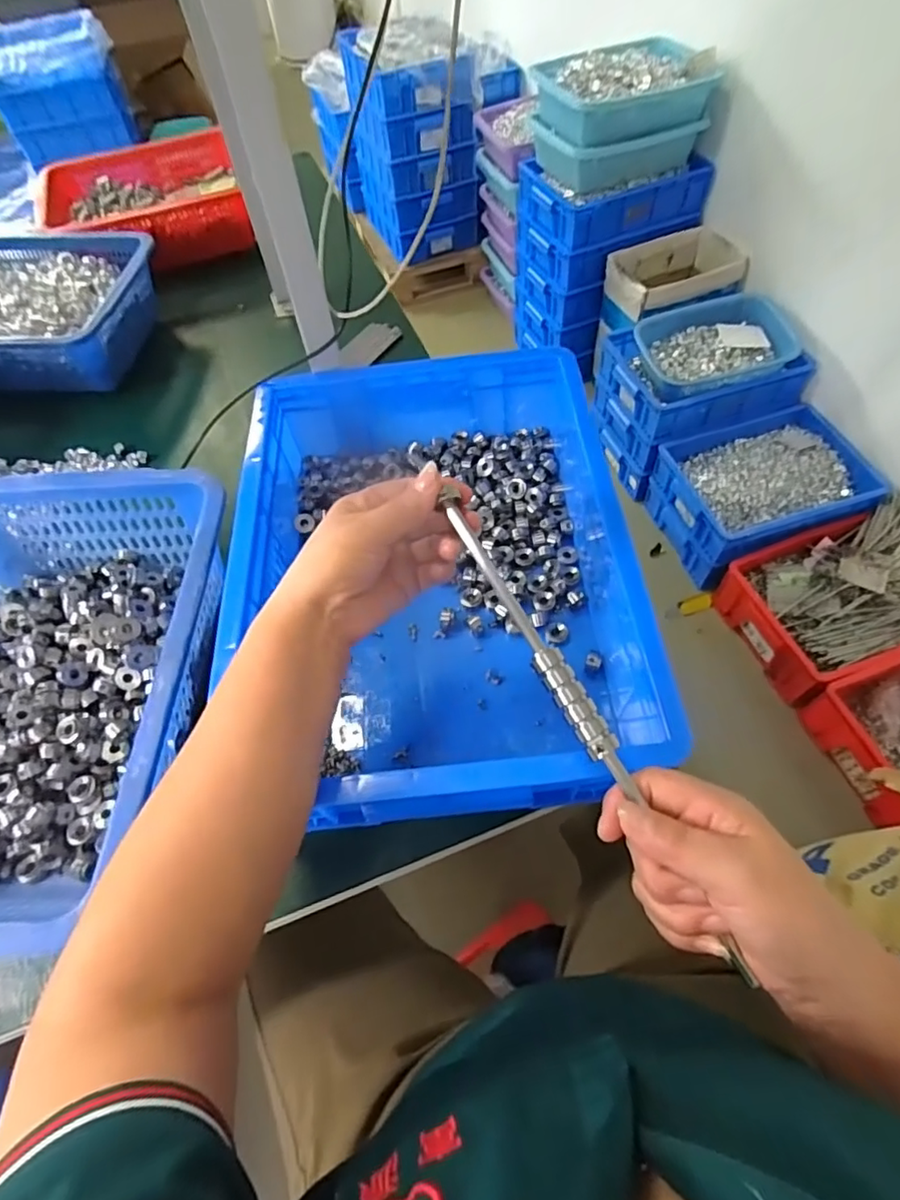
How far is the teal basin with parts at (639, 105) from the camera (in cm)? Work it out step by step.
Edges: (536, 112), (722, 71)
True span ≈ 46.6 cm
Span in pixels = √((722 - 536)² + (112 - 71)²) = 190 px
Focal length ≈ 570 px
Distance = focal length × true span / span in pixels = 570 × 46.6 / 190 = 139.8 cm
